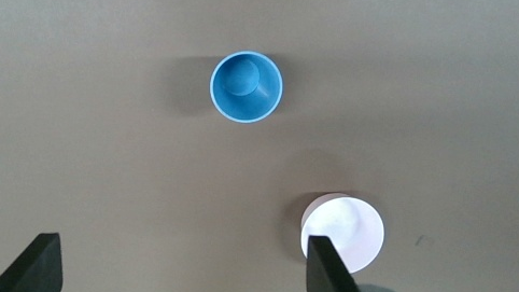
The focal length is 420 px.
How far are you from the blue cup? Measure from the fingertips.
42.6 cm
